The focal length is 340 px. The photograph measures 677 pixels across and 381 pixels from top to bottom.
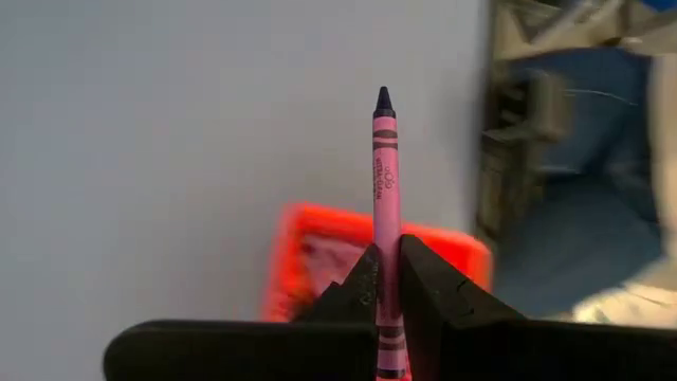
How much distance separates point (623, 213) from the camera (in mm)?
521

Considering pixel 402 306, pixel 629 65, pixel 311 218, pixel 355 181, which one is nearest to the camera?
pixel 402 306

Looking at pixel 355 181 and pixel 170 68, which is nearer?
pixel 170 68

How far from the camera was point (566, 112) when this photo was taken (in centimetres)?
22.8

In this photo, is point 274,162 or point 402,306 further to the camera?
point 274,162

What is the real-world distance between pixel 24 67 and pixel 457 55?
0.267 m

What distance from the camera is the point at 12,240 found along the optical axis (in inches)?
6.13

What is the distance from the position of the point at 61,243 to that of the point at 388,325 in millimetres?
165

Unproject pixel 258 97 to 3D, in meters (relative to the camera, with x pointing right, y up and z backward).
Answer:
(-0.049, 0.057, -0.204)

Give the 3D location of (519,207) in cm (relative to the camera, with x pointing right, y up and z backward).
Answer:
(13.0, -1.0, -24.8)

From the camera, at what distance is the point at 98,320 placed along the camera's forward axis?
6.55 inches

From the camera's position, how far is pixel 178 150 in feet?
0.607

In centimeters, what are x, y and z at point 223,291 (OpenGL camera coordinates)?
(-6.5, -5.4, -19.0)

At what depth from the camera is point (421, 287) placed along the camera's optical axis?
71 millimetres

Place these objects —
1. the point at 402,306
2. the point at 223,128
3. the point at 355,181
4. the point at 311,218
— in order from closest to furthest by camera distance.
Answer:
the point at 402,306
the point at 311,218
the point at 223,128
the point at 355,181

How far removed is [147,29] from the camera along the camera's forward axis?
183mm

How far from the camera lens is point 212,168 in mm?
191

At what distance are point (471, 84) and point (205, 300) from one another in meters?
0.243

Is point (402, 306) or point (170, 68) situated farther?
point (170, 68)

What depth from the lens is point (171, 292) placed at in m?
0.180

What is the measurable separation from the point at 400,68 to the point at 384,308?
19.9 centimetres

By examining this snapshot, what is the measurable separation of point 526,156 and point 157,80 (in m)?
0.240

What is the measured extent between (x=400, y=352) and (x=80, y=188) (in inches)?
6.71
